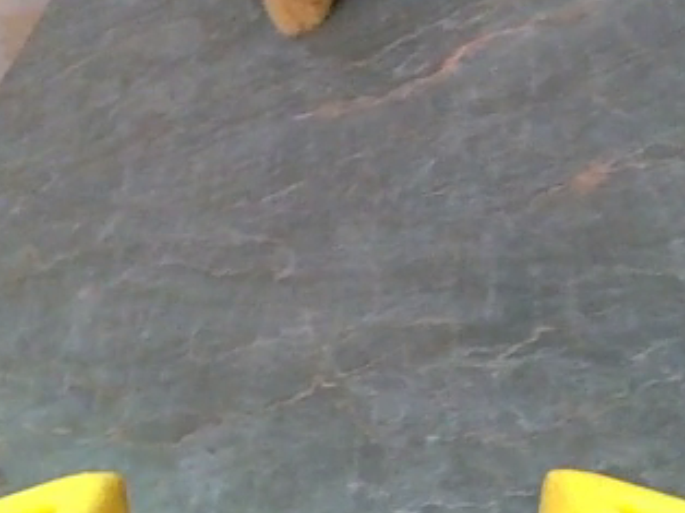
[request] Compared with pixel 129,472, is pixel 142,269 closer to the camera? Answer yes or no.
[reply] no
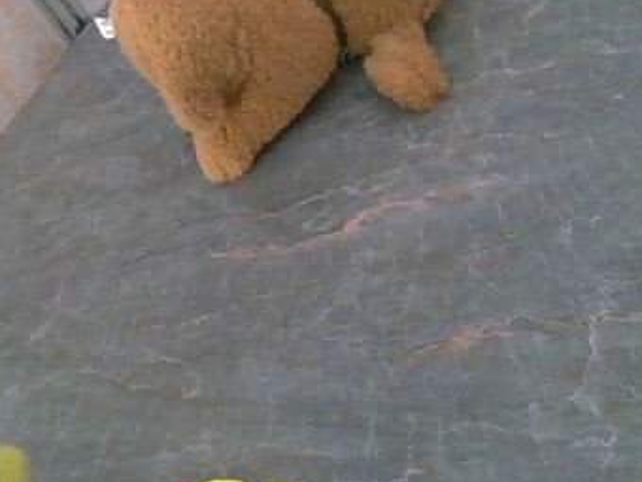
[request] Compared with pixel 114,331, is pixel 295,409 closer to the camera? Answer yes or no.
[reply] yes
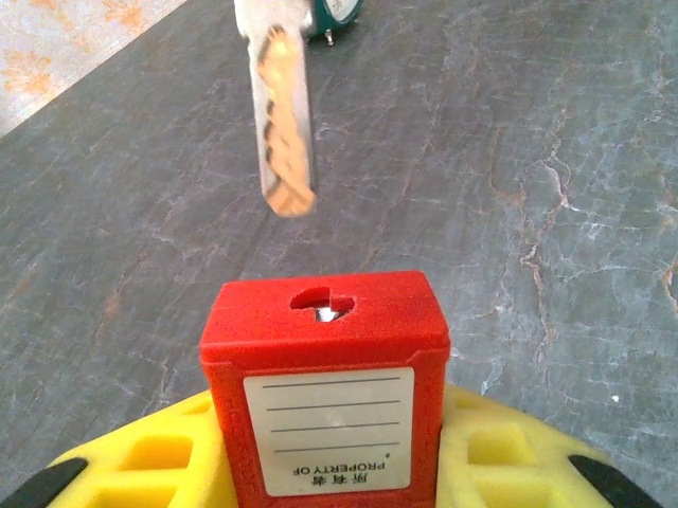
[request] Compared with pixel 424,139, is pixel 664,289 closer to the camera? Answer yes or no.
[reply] yes
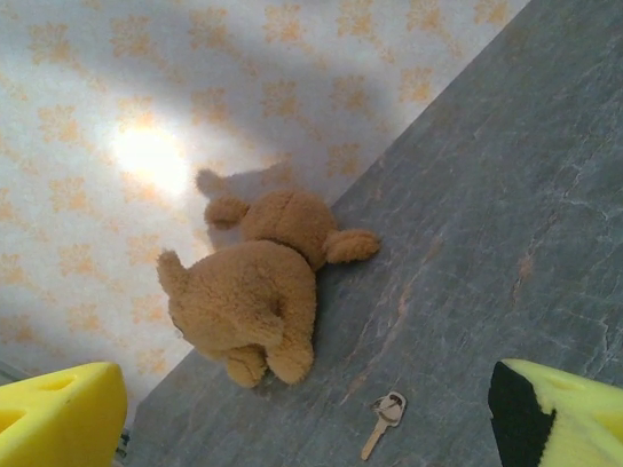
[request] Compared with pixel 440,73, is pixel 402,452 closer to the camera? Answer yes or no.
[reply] yes
